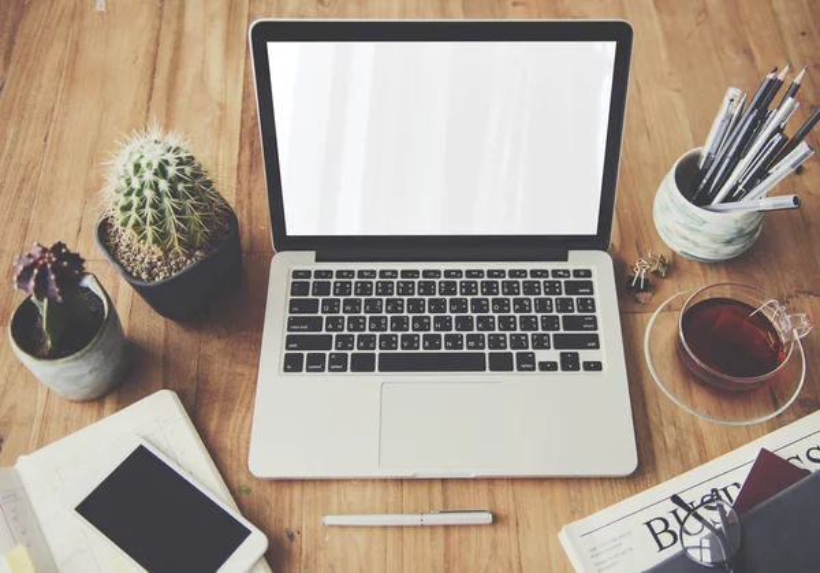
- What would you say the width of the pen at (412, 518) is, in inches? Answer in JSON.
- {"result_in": 0.4}
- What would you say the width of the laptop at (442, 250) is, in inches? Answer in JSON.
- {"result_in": 10.8}
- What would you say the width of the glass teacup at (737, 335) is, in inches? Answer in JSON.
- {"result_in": 3.5}
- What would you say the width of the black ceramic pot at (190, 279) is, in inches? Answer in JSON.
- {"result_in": 3.7}
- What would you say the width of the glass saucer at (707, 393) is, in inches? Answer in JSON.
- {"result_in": 5.2}
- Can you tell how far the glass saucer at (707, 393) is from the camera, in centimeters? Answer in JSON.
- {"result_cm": 102.2}
